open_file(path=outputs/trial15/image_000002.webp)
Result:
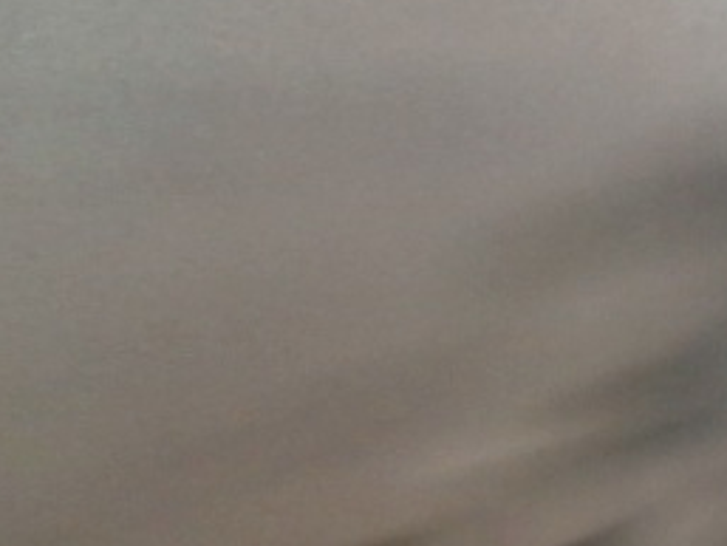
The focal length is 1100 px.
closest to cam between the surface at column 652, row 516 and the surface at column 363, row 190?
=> the surface at column 363, row 190
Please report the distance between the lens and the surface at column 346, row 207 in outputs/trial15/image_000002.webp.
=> 0.341 m
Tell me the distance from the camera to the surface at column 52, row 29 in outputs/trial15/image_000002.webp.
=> 0.285 m
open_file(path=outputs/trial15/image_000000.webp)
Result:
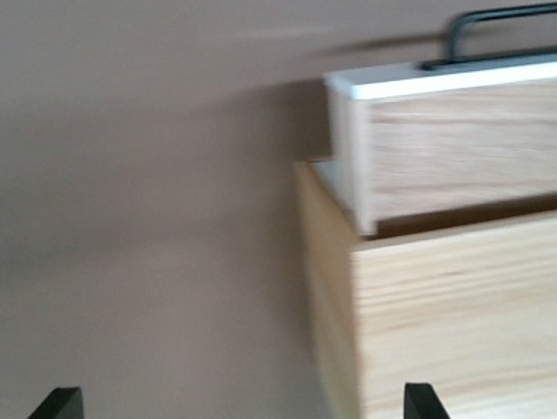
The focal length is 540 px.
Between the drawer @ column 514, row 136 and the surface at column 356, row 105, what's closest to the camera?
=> the surface at column 356, row 105
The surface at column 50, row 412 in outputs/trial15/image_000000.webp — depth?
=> 0.136 m
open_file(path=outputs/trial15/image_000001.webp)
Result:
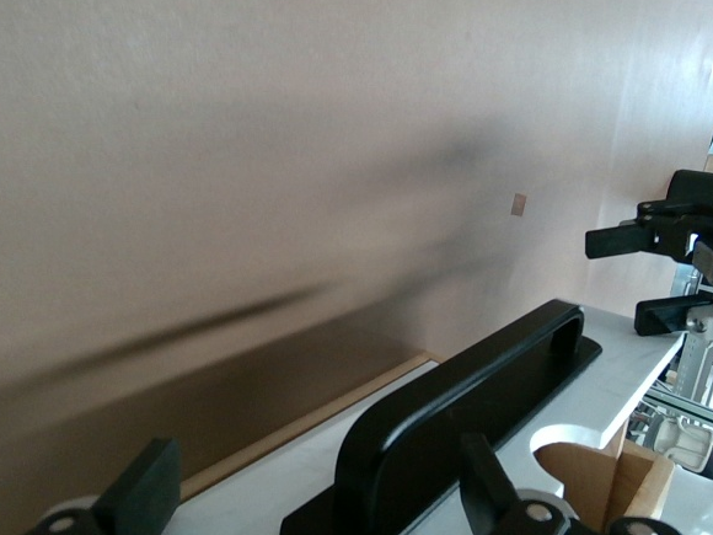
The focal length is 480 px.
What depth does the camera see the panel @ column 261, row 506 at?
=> 0.167 m
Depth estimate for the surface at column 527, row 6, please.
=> 0.427 m
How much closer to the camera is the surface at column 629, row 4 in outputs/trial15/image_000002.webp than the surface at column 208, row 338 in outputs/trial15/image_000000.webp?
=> 0.192 m
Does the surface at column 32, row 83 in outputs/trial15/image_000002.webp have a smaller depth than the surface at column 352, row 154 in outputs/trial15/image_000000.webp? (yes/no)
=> yes
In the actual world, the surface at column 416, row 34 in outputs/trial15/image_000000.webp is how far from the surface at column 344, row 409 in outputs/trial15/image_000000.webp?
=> 0.343 m
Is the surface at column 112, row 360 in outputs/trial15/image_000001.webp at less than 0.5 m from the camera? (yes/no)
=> yes
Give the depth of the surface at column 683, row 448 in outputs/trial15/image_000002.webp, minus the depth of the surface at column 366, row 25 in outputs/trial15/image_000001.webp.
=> 0.160 m
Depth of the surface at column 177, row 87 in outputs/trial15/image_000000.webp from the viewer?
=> 0.487 m
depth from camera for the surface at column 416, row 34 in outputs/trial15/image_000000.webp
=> 0.500 m
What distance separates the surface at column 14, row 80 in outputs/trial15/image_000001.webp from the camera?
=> 0.179 m
